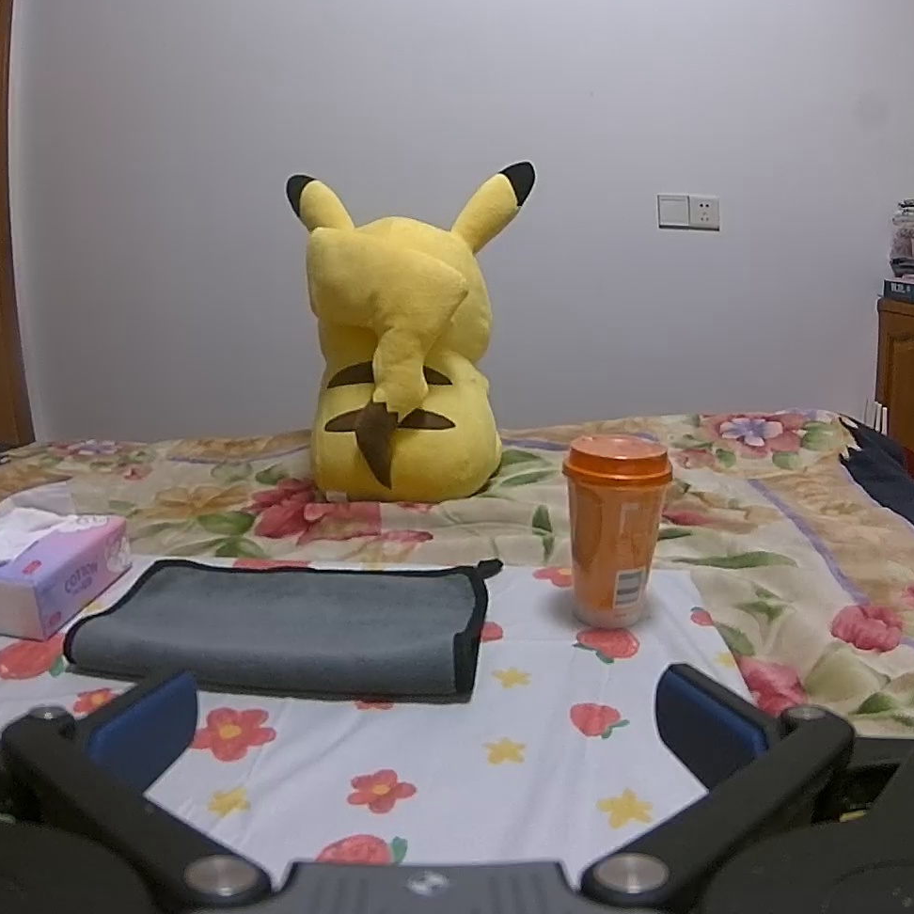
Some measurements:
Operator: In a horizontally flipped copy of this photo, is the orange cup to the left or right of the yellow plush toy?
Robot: left
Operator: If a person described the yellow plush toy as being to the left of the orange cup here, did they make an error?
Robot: no
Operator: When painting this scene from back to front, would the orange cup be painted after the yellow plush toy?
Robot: yes
